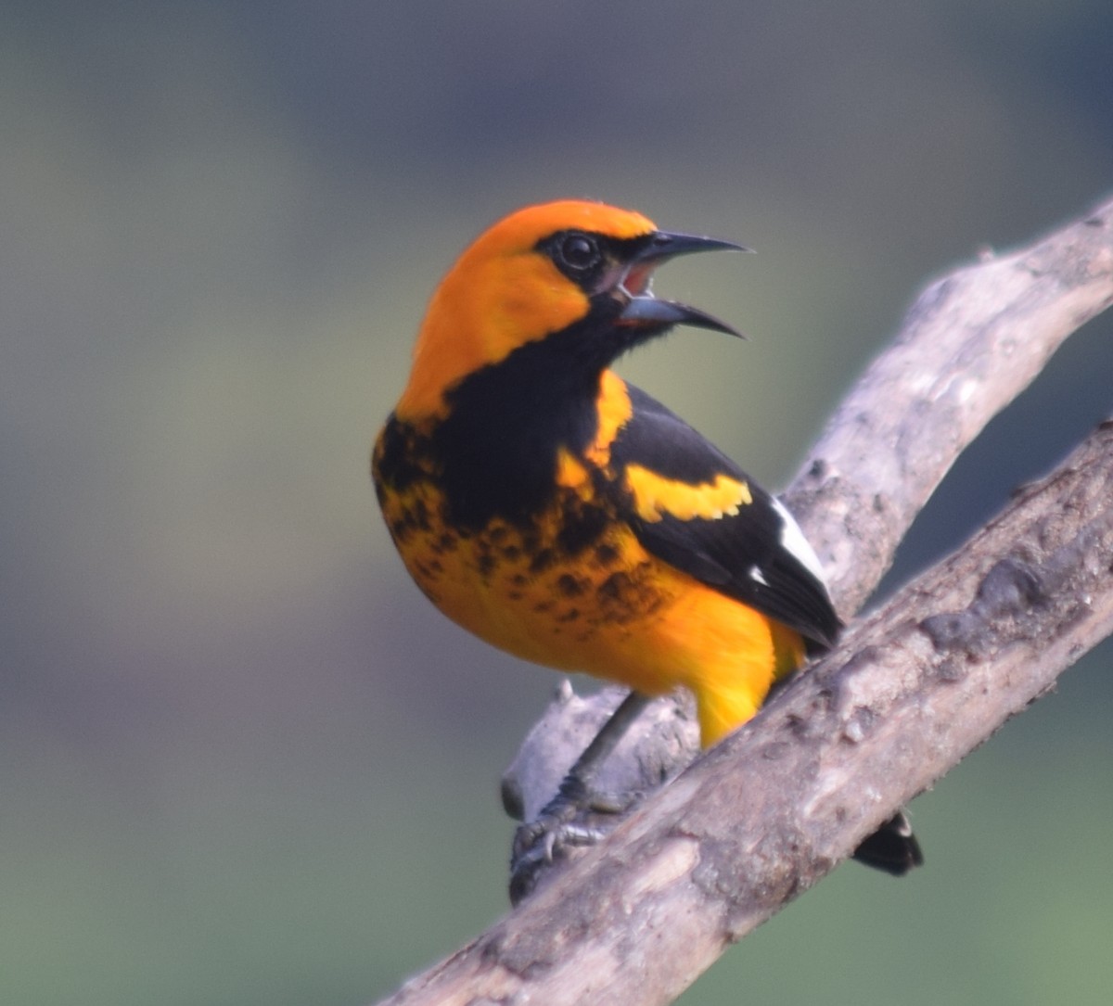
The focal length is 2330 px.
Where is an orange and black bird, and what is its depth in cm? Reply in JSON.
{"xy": [594, 484], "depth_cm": 47.0}
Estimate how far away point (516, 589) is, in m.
0.467
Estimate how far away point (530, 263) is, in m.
0.464
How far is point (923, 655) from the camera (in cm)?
41.4
